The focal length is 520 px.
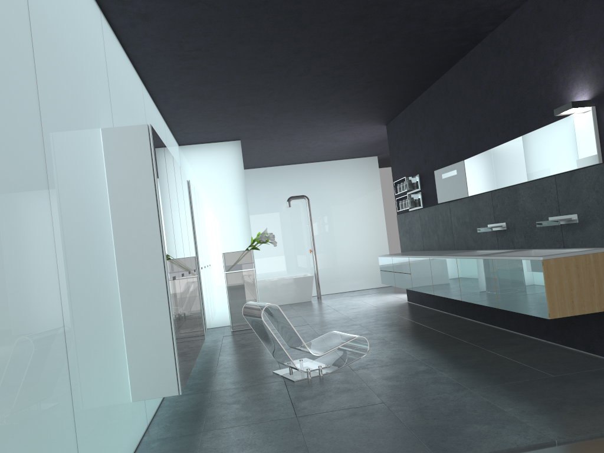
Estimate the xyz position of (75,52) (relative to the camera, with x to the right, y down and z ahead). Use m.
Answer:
(-1.62, -1.33, 3.75)

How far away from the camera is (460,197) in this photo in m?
7.77

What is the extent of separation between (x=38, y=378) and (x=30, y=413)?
0.17m

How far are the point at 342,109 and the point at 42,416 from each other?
7850 millimetres

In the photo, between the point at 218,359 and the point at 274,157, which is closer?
the point at 218,359

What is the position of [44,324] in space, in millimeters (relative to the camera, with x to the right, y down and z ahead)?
(-1276, 430, 2591)

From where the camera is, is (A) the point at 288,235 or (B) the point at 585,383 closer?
(B) the point at 585,383

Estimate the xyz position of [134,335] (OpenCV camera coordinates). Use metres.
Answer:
(-1.34, 0.79, 4.20)

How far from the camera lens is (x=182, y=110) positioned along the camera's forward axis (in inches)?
324

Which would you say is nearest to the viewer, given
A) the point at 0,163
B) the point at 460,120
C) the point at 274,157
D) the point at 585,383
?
the point at 0,163

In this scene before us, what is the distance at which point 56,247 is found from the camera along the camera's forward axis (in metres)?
2.89

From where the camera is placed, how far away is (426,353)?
622 cm

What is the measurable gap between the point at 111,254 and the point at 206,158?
688 cm

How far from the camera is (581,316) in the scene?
5374mm

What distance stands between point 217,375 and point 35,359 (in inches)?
161

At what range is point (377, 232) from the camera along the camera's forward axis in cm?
1503

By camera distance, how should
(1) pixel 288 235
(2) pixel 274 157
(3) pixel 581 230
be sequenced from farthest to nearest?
(1) pixel 288 235, (2) pixel 274 157, (3) pixel 581 230

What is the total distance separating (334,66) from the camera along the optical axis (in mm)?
7054

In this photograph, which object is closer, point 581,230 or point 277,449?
point 277,449

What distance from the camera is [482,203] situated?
23.6ft

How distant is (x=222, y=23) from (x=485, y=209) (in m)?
4.17

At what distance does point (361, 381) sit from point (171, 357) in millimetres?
2038

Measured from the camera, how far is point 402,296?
1222cm
